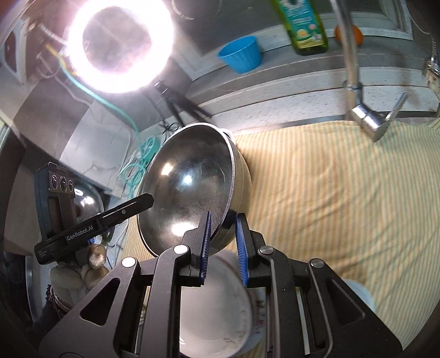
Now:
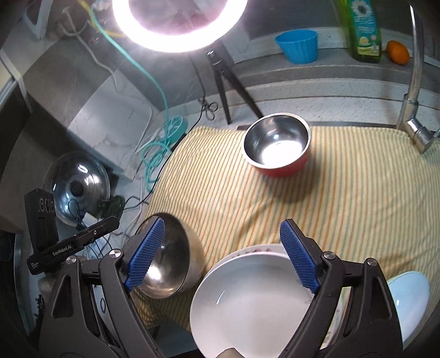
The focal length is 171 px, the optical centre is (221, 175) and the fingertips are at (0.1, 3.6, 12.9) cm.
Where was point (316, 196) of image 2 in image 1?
[248, 201]
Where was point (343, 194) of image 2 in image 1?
[273, 197]
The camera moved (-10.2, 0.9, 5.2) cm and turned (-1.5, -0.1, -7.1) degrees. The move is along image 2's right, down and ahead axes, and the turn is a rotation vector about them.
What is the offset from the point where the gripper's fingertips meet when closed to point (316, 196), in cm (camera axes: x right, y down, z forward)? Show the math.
In image 1: (248, 201)
Lens distortion: too large to triangulate
Estimated depth ≈ 22.2 cm
Right of the camera ≈ 14.1 cm
Down from the camera ≈ 3.1 cm
Offset = (right, down, depth) − fingertips = (14.1, 3.1, 22.2) − (0.1, 3.6, 12.9) = (14.0, -0.5, 9.3) cm
Would the fingertips close on that exact spot? no
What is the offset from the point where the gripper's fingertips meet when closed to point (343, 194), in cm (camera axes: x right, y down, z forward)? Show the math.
In image 1: (273, 197)
Lens distortion: too large to triangulate
Estimated depth ≈ 20.0 cm
Right of the camera ≈ 17.7 cm
Down from the camera ≈ 2.8 cm
Offset = (right, down, depth) − fingertips = (17.7, 2.8, 20.0) − (0.1, 3.6, 12.9) = (17.6, -0.8, 7.1) cm
Would the fingertips close on that exact spot? no
